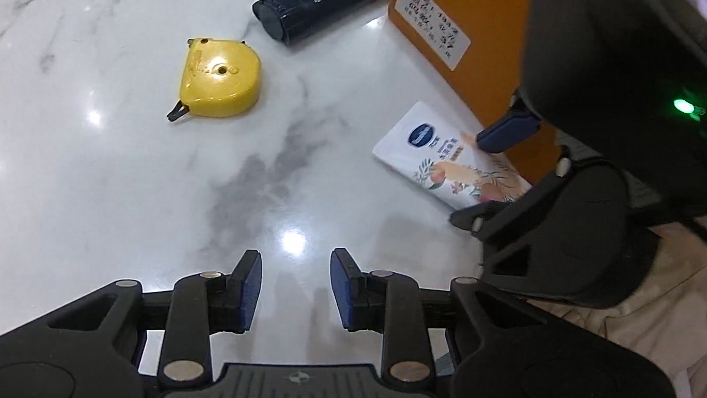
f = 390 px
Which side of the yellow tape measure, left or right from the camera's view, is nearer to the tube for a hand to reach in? right
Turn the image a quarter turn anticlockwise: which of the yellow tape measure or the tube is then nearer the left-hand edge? the yellow tape measure
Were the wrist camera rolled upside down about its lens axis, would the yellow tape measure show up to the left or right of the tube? right
